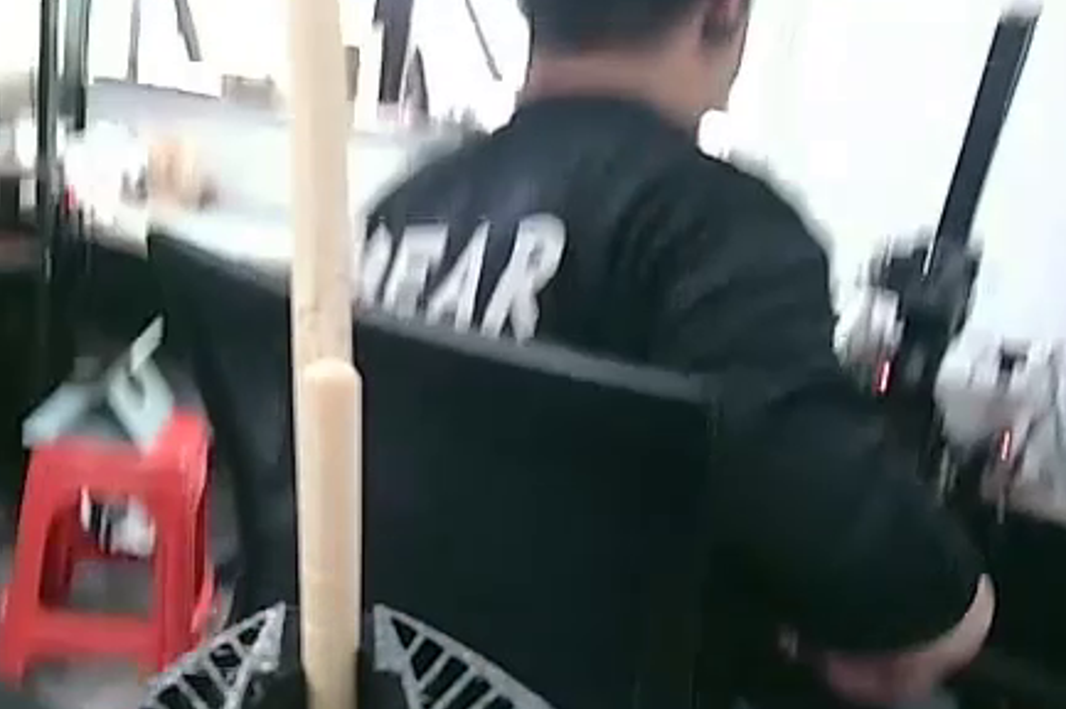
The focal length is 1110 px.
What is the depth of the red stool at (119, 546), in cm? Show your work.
Real size ≈ 25.0 cm
Opposite edges: (16, 550), (206, 543)
Apparent size = sqrt((206 - 16)^2 + (550 - 543)^2) = 190 px
Depth = focal length * real size / apparent size = 1110 * 25.0 / 190 = 146.1 cm
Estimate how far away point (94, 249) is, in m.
1.735
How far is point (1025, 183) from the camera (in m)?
1.282
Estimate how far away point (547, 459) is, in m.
0.572
